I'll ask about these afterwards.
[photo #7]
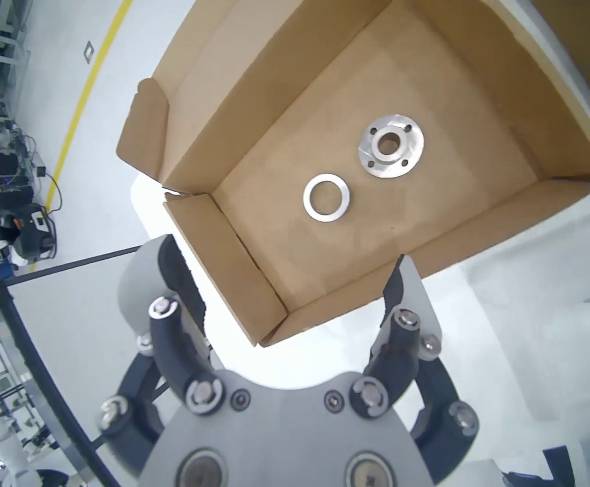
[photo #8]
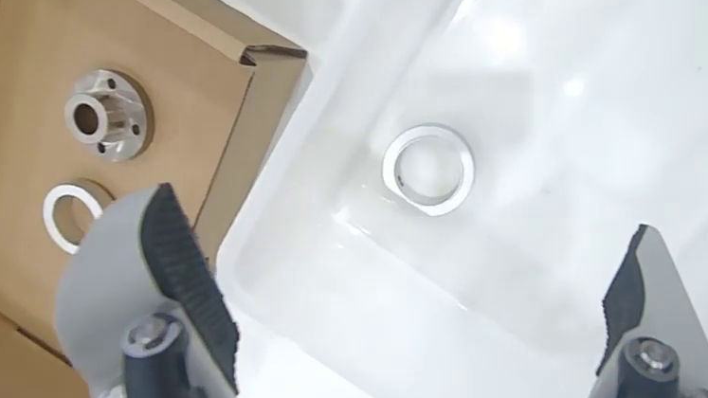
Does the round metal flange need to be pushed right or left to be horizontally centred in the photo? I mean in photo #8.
Right
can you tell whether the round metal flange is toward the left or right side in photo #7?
Right
